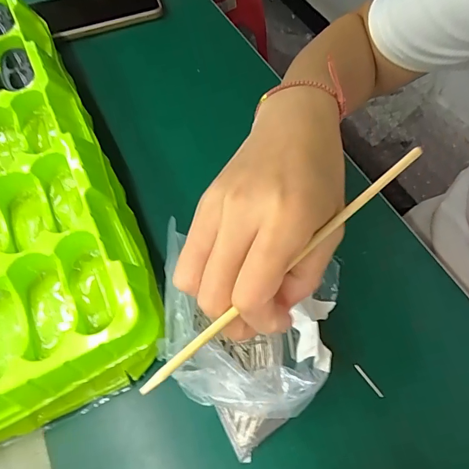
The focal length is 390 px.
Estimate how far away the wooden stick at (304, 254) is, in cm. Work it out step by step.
Edge pixels: (141, 393), (421, 147)
True size: about 18.8 cm
Apparent size = sqrt((421 - 141)^2 + (393 - 147)^2) = 373 px
Depth = focal length * true size / apparent size = 390 * 18.8 / 373 = 19.7 cm
